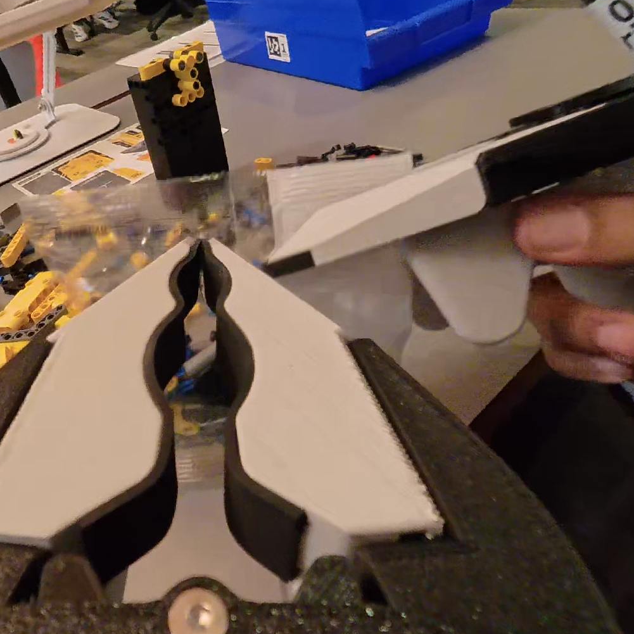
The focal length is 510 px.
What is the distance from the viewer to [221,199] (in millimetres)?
157

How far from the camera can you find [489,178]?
0.495 ft

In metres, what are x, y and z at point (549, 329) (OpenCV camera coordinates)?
(0.078, 0.003, 0.208)

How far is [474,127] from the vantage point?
1.439 ft

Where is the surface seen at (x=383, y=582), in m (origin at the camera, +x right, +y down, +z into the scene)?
(0.006, 0.030, 0.064)

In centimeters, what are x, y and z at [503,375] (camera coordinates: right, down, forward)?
(7.7, 2.4, 25.4)

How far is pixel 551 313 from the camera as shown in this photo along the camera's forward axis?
20.5 cm

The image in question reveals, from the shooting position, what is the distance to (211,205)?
6.18 inches

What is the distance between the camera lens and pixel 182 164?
14.33 inches

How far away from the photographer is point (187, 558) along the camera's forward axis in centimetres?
19.4

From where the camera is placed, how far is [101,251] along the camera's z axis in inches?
6.15

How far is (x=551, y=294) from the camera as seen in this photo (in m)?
0.21
